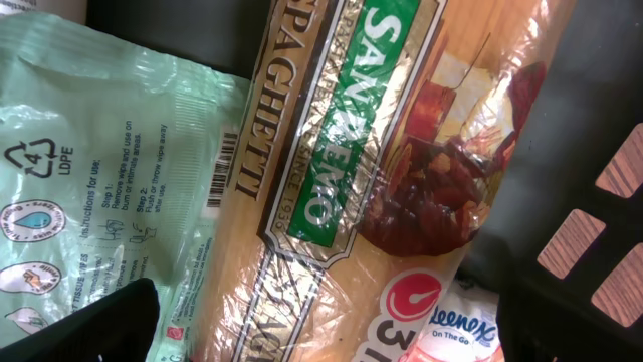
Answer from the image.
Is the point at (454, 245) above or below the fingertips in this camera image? above
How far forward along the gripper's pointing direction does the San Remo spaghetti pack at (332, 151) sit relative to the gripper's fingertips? 0.009m
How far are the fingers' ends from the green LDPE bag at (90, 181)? 0.067m
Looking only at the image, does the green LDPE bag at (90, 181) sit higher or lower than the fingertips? higher
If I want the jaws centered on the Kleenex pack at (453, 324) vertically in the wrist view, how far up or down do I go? down 0.029m
